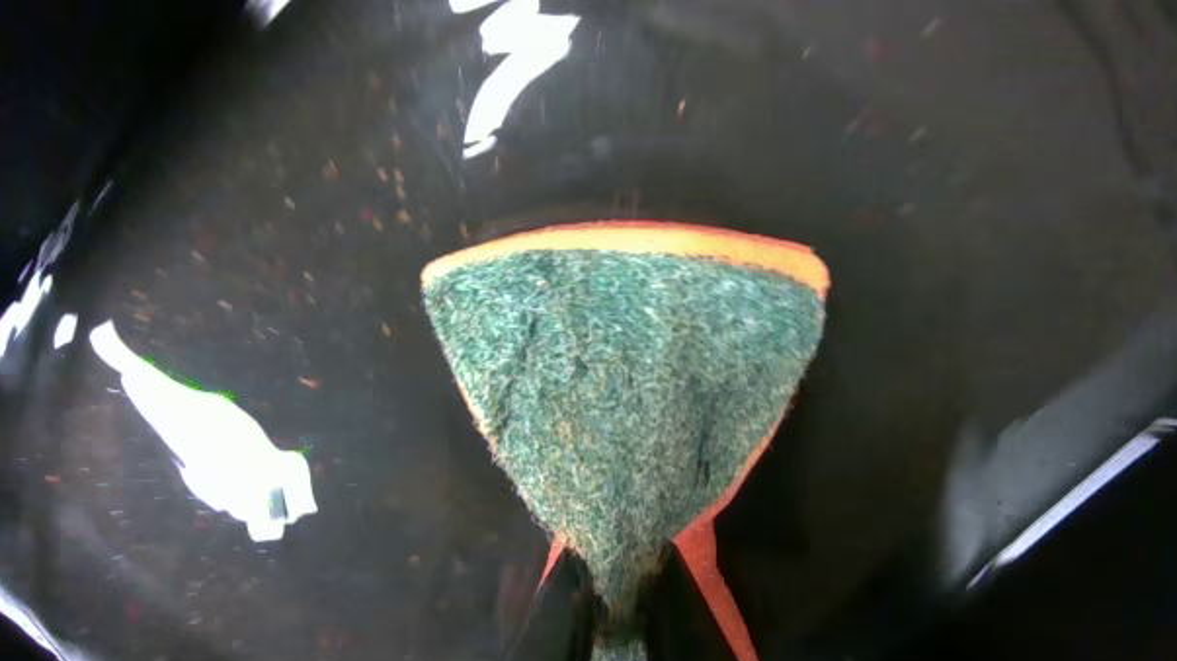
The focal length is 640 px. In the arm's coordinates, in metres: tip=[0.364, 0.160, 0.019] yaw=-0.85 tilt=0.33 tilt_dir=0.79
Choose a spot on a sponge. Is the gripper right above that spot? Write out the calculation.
Sponge: pixel (629, 330)
Where the gripper would land: (618, 576)
Offset right in the image ≈ 0.001 m
Offset up in the image ≈ 0.038 m
Image right, in the arm's axes = (cos(yaw), sin(yaw)) = (cos(-0.85), sin(-0.85)) = (0.660, -0.751)
Image up, in the arm's axes = (-sin(yaw), cos(yaw)) = (0.751, 0.660)
Move = offset right * image right + offset up * image up = 0.001 * (0.660, -0.751) + 0.038 * (0.751, 0.660) = (0.029, 0.024) m
New position = tip + move = (0.364, 0.160) + (0.029, 0.024) = (0.393, 0.184) m
Distance to move = sqrt(0.029^2 + 0.024^2) = 0.038 m
Lined up (within 0.02 m)? 0.038 >= 0.02, so no
